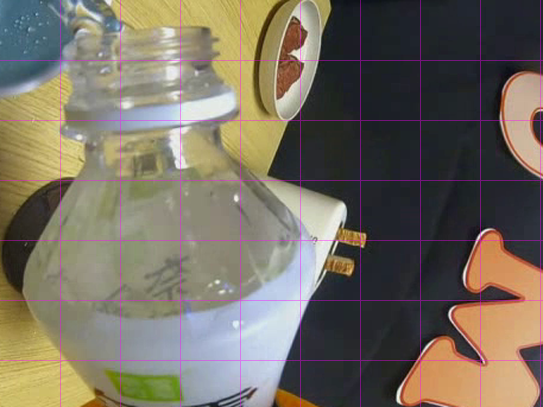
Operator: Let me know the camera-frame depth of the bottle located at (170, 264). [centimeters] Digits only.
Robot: 6.6
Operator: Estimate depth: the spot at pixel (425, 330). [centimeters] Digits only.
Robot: 56.0
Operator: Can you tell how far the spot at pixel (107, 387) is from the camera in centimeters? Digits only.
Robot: 7.0
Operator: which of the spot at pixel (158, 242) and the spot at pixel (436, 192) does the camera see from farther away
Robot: spot at pixel (436, 192)
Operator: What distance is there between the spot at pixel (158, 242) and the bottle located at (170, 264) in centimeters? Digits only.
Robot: 0.5
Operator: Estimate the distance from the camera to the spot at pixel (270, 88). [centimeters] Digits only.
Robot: 46.2
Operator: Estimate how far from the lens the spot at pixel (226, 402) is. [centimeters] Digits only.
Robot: 7.8
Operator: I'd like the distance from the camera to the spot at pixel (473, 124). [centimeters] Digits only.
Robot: 63.0
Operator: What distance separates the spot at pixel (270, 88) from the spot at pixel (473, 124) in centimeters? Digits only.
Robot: 40.6
